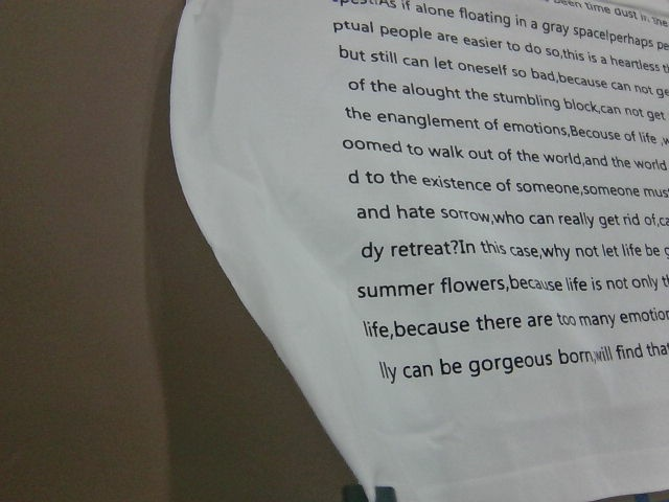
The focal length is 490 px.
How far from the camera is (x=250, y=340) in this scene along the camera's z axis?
0.248m

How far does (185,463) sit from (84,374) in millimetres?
62

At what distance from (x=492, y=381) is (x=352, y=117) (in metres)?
0.176

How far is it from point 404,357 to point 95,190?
0.603 feet

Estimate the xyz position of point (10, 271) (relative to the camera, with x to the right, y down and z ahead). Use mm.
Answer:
(-152, 8, 227)

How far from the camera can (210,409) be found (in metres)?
0.234

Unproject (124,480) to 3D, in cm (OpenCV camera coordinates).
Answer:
(-9.4, 10.1, 21.6)

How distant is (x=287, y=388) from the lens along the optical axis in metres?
0.246

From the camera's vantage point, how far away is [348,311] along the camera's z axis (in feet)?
0.864

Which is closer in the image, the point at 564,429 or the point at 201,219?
the point at 201,219

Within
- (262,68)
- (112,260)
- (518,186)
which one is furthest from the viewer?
(518,186)

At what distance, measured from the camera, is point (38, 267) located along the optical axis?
23.1cm

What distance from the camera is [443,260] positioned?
0.284 metres

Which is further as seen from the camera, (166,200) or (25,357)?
(166,200)

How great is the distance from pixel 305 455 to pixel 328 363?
47 millimetres

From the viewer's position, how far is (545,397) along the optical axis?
0.280 metres

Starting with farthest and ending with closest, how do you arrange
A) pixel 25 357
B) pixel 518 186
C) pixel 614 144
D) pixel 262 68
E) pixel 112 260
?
pixel 614 144 → pixel 518 186 → pixel 262 68 → pixel 112 260 → pixel 25 357

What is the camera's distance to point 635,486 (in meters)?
0.281

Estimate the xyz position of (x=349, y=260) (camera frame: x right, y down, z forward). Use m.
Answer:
(0.008, 0.004, 0.272)

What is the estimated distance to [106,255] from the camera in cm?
24.1

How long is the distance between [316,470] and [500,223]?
183 millimetres

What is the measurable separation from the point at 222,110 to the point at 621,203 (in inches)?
10.87

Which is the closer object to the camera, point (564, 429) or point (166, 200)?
point (166, 200)
